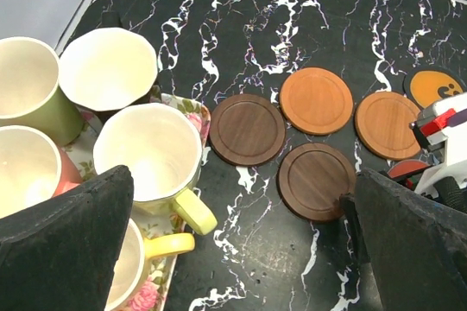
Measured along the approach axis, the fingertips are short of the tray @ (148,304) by 17 mm.
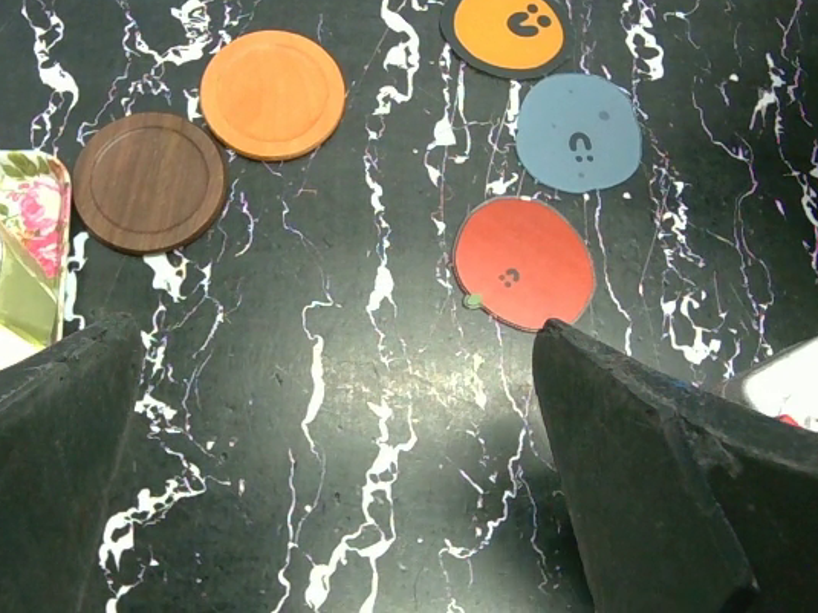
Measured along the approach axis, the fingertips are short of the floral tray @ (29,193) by 191 mm.
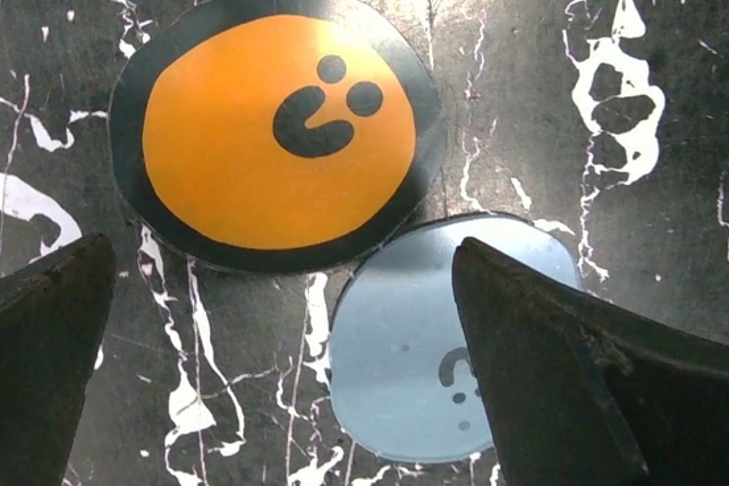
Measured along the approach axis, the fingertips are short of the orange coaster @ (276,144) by 26 mm.
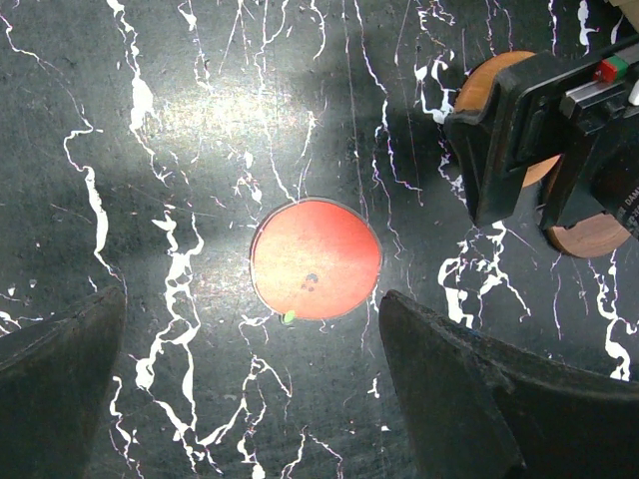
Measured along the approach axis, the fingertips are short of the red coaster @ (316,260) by 88 mm.
